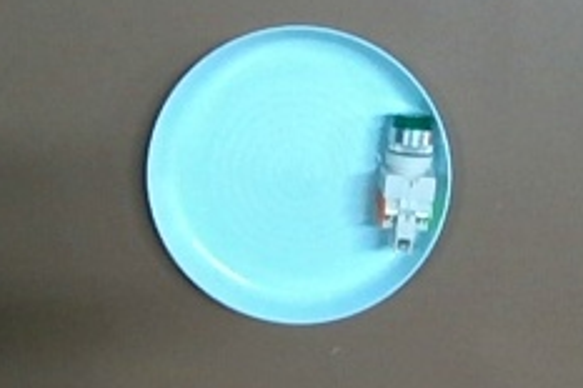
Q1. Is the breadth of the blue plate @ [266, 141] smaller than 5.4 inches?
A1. No.

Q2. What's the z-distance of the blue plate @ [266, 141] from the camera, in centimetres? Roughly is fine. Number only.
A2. 60

